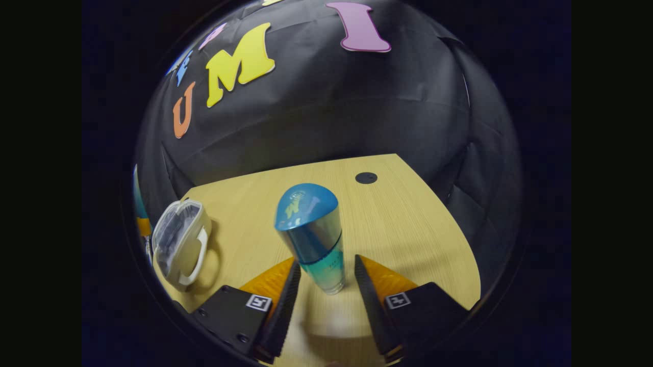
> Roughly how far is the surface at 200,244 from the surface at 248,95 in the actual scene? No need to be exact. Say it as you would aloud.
fifty-two centimetres
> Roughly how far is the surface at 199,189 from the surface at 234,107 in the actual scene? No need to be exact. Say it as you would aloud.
forty-six centimetres
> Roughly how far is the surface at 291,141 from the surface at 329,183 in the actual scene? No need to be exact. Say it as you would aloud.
twenty-three centimetres
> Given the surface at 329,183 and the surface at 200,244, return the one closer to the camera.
the surface at 200,244
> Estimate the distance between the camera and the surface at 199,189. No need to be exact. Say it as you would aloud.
fifty-seven centimetres
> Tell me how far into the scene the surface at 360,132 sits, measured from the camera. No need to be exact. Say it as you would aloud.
forty-seven centimetres
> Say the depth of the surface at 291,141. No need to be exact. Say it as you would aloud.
fifty centimetres
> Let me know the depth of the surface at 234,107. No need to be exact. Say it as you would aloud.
forty-three centimetres
